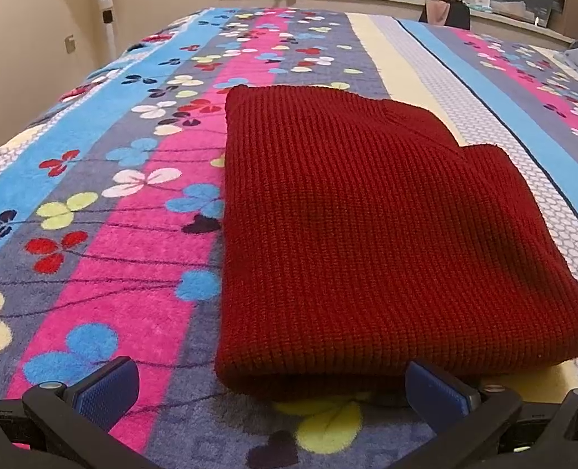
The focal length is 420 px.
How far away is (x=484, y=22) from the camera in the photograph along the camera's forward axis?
71.60 inches

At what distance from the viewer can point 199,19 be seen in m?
1.274

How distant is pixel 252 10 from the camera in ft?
4.582

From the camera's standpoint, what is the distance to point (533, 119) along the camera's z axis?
2.371 feet

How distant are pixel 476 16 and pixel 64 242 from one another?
87.60 inches

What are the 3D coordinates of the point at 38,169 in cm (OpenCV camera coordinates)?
(-31.1, -8.6, 44.6)

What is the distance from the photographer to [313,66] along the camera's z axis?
849 mm

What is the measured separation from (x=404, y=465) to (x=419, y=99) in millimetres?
765

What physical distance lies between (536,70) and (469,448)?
1362 mm

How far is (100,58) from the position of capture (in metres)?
2.036

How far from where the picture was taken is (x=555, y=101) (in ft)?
2.779

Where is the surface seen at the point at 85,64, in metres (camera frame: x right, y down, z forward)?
(-1.095, -0.946, 1.929)

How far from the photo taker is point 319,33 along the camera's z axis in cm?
111.3

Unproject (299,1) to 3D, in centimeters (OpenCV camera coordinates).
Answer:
(6.3, -119.2, 187.4)

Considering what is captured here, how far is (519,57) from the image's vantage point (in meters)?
1.157

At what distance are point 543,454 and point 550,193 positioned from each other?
0.536m

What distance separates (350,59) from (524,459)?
38.14 inches
